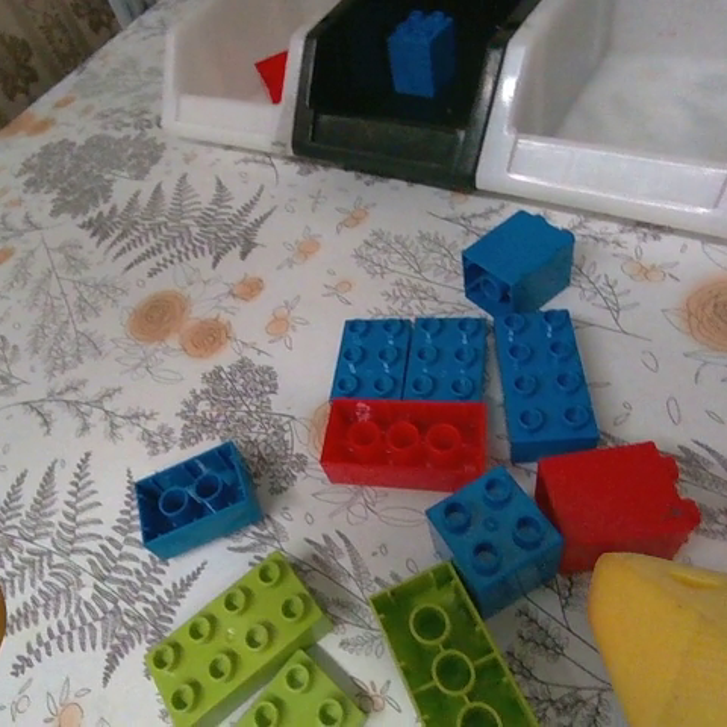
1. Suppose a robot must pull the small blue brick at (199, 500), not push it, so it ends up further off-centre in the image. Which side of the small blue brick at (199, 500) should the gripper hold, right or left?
Left.
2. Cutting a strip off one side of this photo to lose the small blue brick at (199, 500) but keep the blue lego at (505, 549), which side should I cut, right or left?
Left.
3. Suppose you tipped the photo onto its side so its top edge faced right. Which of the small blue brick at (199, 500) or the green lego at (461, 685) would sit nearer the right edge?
The small blue brick.
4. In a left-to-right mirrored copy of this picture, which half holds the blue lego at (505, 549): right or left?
Left.
